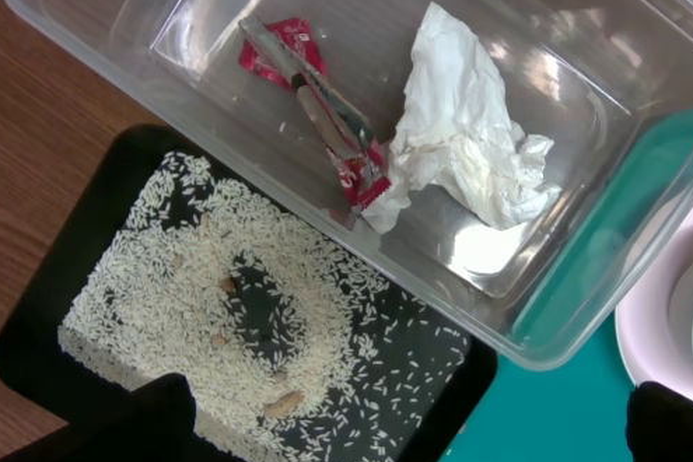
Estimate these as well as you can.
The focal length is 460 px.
Q1. Forward distance along the gripper's axis, fingertips to the black tray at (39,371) (metres)?
A1. About 0.156 m

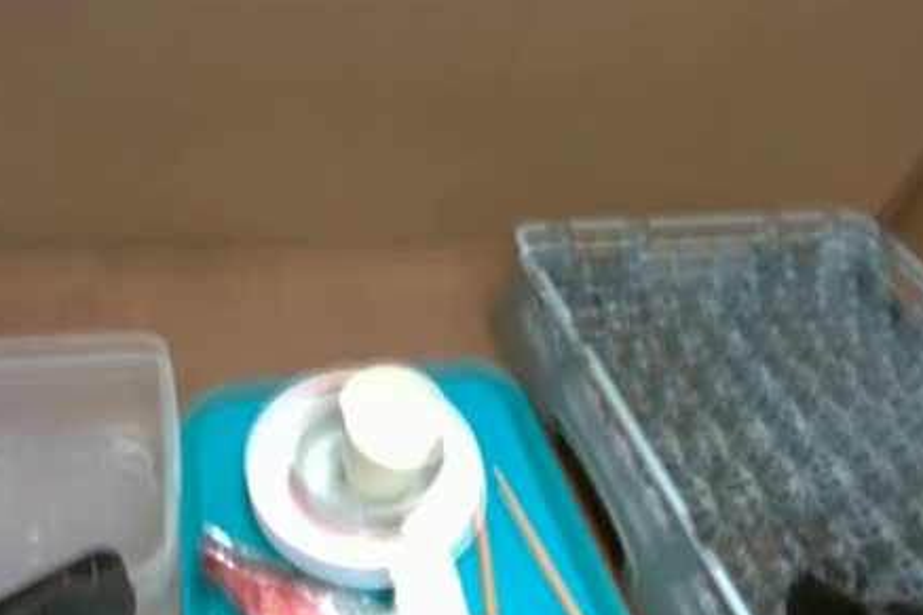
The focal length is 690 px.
Q2. Forward distance along the gripper's axis, fingertips to the red printed snack wrapper (metres)?
A2. About 0.263 m

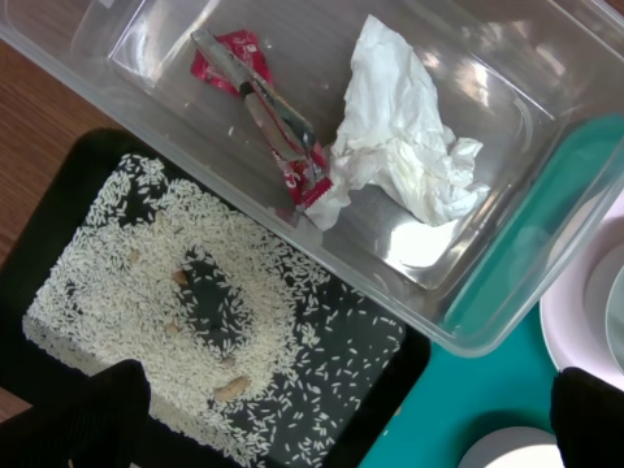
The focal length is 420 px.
Q3. Forward distance along the gripper's axis, fingertips to the black tray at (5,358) (metres)?
A3. About 0.168 m

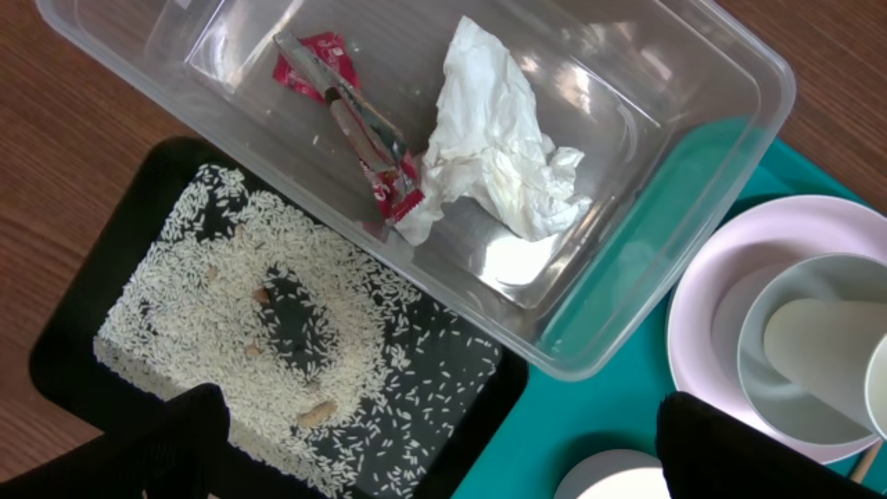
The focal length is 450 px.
Q4. Forward distance along the gripper's axis, fingertips to the black tray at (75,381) (metres)?
A4. About 0.168 m

